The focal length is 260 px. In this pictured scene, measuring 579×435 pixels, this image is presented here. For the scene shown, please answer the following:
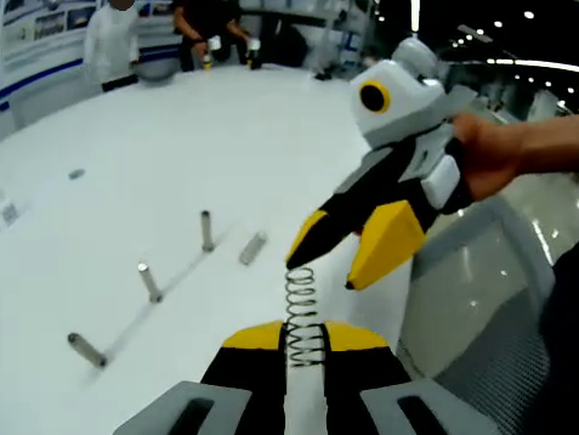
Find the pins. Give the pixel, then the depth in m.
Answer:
(148, 282), 0.219 m

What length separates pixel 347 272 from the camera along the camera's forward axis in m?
0.32

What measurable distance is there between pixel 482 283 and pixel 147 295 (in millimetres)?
385

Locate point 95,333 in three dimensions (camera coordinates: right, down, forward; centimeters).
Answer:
(-20.2, 12.4, 19.1)

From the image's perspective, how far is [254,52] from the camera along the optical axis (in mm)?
1320

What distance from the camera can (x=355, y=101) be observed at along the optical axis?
18.6 cm

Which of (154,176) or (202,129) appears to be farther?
(202,129)

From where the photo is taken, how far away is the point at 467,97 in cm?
88.8

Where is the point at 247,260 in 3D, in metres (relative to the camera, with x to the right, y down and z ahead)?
(-0.051, 0.052, 0.303)

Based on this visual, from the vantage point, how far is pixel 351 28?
8.233 ft

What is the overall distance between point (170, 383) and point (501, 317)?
13.10 inches

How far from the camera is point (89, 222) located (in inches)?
11.67

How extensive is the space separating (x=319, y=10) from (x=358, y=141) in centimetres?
215.4

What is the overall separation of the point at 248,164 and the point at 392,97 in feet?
1.16

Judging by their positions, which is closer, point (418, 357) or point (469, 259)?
point (418, 357)

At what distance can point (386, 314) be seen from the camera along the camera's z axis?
274 mm

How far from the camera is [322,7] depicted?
6.153 ft

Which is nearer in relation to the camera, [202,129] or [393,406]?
[393,406]
